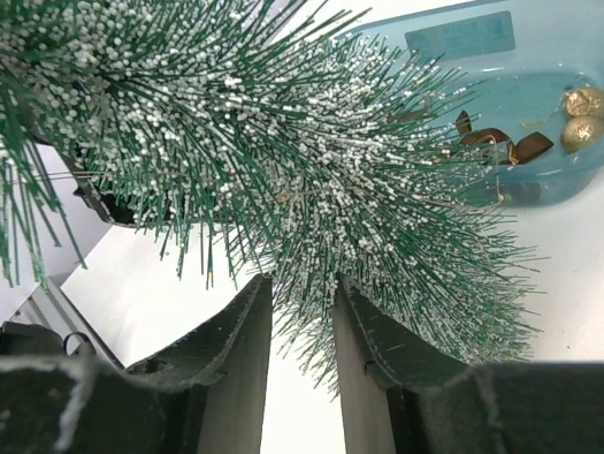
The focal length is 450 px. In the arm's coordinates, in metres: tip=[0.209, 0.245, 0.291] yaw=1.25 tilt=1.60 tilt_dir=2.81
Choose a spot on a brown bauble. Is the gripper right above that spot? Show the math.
Brown bauble: pixel (581, 131)
Spot straight below the gripper: (300, 284)
Gap right in the image ≈ 0.169 m
Gap up in the image ≈ 0.256 m
Image right, in the arm's axes = (cos(yaw), sin(yaw)) = (cos(1.25), sin(1.25)) = (0.315, 0.949)
Image up, in the arm's axes = (-sin(yaw), cos(yaw)) = (-0.949, 0.315)
Move = gap right * image right + gap up * image up = 0.169 * (0.315, 0.949) + 0.256 * (-0.949, 0.315) = (-0.190, 0.241) m
New position = tip + move = (0.209, 0.245) + (-0.190, 0.241) = (0.019, 0.486) m
Length of the move = sqrt((-0.190)^2 + 0.241^2) = 0.307 m
Lined up (within 0.02 m)? 0.307 >= 0.02, so no
